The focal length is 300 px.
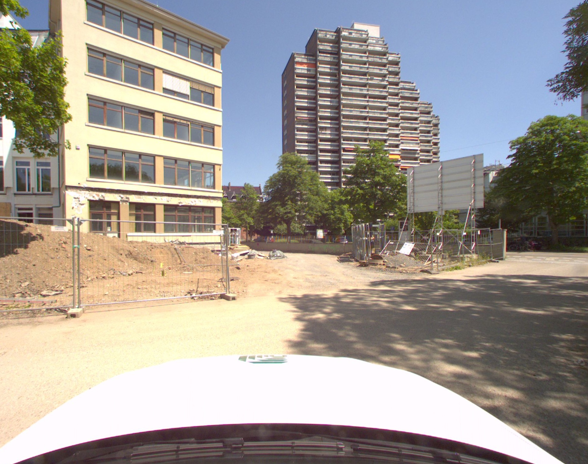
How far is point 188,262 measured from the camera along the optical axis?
1547 cm

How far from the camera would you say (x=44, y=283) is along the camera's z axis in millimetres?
8639

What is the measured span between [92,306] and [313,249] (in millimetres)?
26783

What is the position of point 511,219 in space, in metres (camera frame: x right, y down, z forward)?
(26.57, -1.45, 40.84)

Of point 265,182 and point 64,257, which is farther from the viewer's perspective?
point 265,182

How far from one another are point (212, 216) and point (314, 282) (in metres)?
19.8

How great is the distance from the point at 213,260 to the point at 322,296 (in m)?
9.90

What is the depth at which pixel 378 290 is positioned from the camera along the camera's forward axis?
31.5 ft

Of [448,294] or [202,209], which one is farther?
[202,209]

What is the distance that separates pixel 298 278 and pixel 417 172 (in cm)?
1581

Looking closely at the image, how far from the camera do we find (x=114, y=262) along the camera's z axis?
12848 millimetres

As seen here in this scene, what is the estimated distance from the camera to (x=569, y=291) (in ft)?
30.2

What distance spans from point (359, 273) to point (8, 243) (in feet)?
45.4

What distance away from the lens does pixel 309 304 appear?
7220 millimetres

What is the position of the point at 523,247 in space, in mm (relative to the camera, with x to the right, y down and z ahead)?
(23456, 1631, 34181)

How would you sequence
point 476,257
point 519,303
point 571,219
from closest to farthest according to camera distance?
point 519,303 < point 476,257 < point 571,219

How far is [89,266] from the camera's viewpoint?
414 inches

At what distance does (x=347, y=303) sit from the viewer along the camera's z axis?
7.36 meters

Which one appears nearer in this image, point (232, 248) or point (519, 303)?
point (519, 303)

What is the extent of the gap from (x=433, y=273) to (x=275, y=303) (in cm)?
954

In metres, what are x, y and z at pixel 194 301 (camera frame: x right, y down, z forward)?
(-2.56, 1.76, 7.30)

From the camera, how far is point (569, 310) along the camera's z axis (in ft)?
22.7

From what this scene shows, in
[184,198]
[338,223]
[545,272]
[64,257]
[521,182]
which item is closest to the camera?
[64,257]
